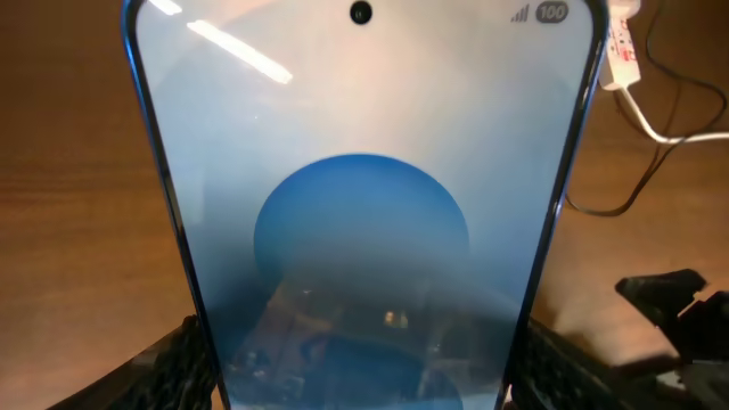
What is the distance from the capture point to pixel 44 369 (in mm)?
362

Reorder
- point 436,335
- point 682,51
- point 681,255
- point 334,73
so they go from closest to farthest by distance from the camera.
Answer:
point 334,73, point 436,335, point 681,255, point 682,51

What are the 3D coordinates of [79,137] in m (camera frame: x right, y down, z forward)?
(-0.316, -0.076, 0.404)

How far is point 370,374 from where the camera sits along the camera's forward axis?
0.294 ft

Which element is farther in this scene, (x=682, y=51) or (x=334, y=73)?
(x=682, y=51)

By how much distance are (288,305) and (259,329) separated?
1.0 centimetres

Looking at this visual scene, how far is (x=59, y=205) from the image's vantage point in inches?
15.30

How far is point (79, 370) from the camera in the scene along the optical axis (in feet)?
1.21

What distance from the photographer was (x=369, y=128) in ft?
0.21

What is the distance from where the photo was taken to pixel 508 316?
82mm

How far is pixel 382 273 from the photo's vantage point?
3.08 inches

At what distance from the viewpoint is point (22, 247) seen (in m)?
0.37

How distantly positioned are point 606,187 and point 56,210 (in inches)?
28.48

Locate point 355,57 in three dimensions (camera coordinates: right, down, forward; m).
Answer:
(-0.002, -0.024, 0.061)

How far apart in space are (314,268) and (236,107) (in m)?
0.04

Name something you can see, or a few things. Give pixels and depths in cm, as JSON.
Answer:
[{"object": "phone", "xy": [362, 171], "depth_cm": 6.9}, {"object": "socket", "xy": [621, 46], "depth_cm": 59.1}]

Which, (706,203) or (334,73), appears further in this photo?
(706,203)

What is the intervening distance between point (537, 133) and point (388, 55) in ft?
0.10
